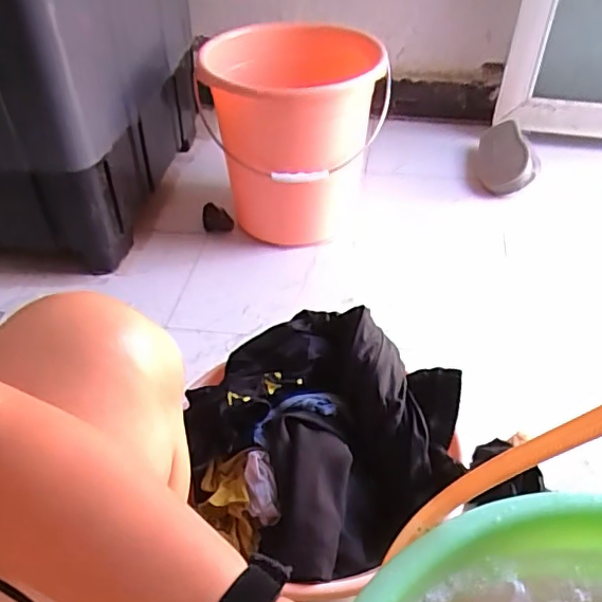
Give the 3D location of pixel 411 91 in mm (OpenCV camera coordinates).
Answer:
(276, -506, 1608)

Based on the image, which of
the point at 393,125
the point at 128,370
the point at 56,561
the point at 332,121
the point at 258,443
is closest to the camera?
the point at 56,561

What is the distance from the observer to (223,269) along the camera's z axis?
4.002 feet

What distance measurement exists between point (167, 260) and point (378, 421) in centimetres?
75.6

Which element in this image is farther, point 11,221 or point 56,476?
point 11,221

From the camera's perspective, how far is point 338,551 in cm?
57.3

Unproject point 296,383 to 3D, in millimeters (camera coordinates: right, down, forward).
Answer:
(-5, 98, 675)

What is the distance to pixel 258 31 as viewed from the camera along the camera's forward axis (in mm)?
1258

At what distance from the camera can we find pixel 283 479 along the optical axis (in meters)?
0.591

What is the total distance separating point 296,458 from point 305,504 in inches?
2.03

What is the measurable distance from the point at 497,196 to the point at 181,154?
2.701 ft

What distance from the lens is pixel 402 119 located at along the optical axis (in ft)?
5.373

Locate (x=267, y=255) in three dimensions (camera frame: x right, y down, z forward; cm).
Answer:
(-6.8, -8.2, 122.6)

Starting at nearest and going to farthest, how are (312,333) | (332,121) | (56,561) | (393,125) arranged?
(56,561), (312,333), (332,121), (393,125)

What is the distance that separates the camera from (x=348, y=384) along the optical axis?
66.8cm

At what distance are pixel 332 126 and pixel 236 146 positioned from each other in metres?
0.179

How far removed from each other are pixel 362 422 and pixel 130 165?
917 mm

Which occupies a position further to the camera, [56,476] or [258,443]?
[258,443]

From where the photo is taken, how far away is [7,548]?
0.805ft

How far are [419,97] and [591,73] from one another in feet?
1.291

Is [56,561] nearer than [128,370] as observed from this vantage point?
Yes

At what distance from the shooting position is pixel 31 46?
3.308 ft

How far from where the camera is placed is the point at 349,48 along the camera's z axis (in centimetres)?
122.1
